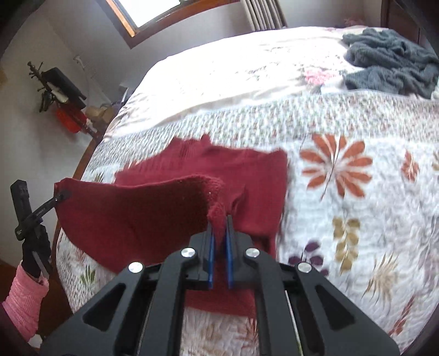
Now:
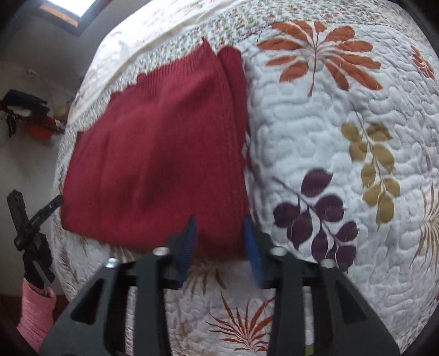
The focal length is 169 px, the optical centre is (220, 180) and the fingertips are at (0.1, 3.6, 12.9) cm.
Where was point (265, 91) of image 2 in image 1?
[297, 191]
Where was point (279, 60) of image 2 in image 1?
[310, 171]
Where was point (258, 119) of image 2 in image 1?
[290, 207]
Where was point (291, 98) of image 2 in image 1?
[310, 199]
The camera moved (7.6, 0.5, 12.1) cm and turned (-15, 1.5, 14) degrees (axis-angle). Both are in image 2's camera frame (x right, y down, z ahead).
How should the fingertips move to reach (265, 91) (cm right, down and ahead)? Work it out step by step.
Same point in image 1: (297, 191)
Lens distortion: too large to triangulate
Estimated depth ≈ 14.9 cm
Right of the camera ≈ 4.6 cm
Down from the camera ≈ -9.0 cm
From the fingertips = (right, down, depth) − fingertips = (4.6, -9.0, 14.9) − (0.1, 3.6, 12.9) = (4.5, -12.6, 2.0) cm
Between the fingers? no
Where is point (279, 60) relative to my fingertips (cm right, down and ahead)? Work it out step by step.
Same point in image 1: (310, 171)
Lens distortion: too large to triangulate
Estimated depth ≈ 14.5 cm
Right of the camera ≈ 6.6 cm
Down from the camera ≈ -13.3 cm
From the fingertips = (right, down, depth) − fingertips = (6.6, -13.3, 14.5) − (0.1, 3.6, 12.9) = (6.5, -16.9, 1.6) cm
Between the fingers? no
